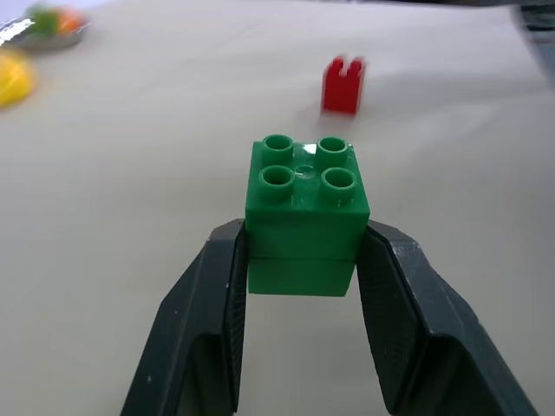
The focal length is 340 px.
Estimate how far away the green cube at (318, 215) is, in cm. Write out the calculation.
True span ~ 3.1 cm
Endpoints: (245, 213), (369, 217)
Span in the image = sqrt((369 - 245)**2 + (217 - 213)**2) = 124 px
Distance = focal length * true span / span in the image = 340 * 3.1 / 124 = 8.5 cm
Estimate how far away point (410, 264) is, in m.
0.07
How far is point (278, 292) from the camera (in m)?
0.10
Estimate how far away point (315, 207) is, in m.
0.09
